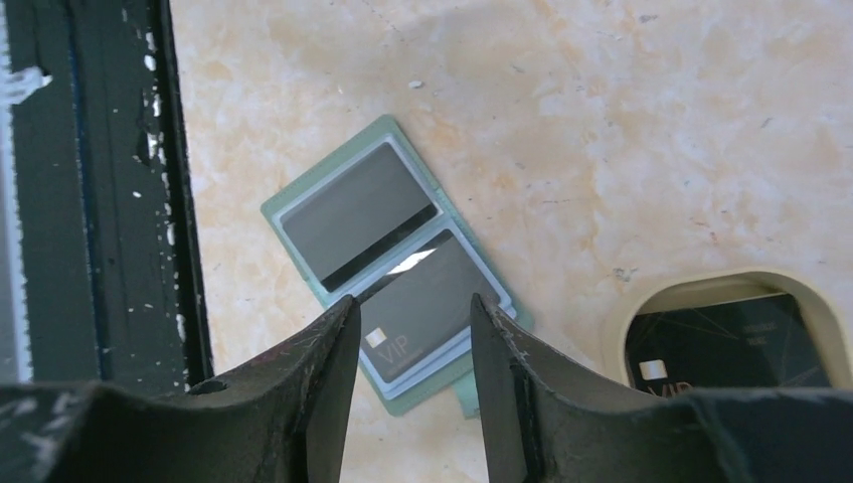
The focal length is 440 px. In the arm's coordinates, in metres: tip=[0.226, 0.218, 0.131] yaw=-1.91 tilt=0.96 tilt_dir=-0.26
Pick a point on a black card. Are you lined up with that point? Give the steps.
Black card: at (735, 344)
Spot straight below the gripper: (440, 295)
Offset right in the image ≈ 0.149 m
Offset up in the image ≈ -0.023 m
Image right, in the arm's axes = (cos(yaw), sin(yaw)) = (cos(-1.91), sin(-1.91)) = (-0.333, -0.943)
Image up, in the arm's axes = (-sin(yaw), cos(yaw)) = (0.943, -0.333)
Move = offset right × image right + offset up × image up = 0.149 × (-0.333, -0.943) + (-0.023) × (0.943, -0.333) = (-0.071, -0.133) m
Target = tip + move = (0.226, 0.218) + (-0.071, -0.133) = (0.155, 0.085) m
Distance to move = √((-0.071)² + (-0.133)²) = 0.151 m
Lined up (within 0.02 m)? 0.151 ≥ 0.02, so no
